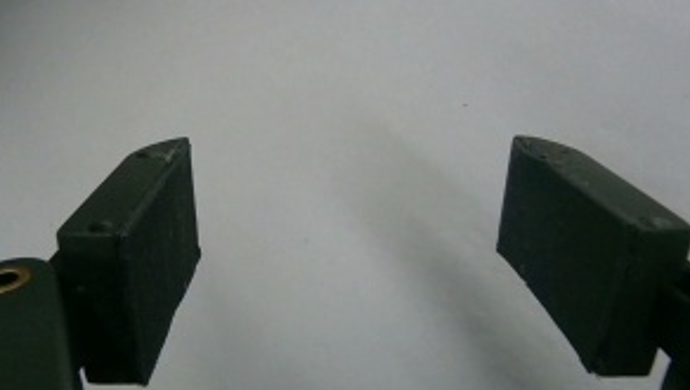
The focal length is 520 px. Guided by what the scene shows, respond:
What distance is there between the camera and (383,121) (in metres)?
0.17

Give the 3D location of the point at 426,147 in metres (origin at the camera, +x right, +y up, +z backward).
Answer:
(0.026, 0.015, -0.165)

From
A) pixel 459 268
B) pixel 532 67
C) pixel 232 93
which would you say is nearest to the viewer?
pixel 459 268

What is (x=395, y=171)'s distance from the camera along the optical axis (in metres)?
0.16

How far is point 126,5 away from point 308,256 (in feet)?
0.52

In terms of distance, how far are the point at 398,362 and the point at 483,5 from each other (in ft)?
0.41

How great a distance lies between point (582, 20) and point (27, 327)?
0.17m

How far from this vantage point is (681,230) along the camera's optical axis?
71mm

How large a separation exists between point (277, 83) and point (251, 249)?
0.06 m

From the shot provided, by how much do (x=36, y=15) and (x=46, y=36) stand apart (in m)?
0.02

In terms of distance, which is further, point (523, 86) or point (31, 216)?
point (31, 216)

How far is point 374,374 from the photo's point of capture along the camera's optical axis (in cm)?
14.1

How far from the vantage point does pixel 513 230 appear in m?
0.10

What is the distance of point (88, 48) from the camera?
0.742ft

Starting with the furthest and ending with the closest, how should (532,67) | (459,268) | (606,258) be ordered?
(532,67)
(459,268)
(606,258)

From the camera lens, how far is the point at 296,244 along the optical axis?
0.533ft

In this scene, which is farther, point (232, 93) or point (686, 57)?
point (232, 93)

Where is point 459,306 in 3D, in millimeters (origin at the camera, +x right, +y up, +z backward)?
(31, -30, -143)

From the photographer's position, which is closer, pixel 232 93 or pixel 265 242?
pixel 265 242

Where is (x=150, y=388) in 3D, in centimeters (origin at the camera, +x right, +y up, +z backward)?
(-6.0, -6.0, -15.5)

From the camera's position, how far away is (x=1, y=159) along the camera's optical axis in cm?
21.2

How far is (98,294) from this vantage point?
71 mm

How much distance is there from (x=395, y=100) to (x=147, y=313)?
0.12 m
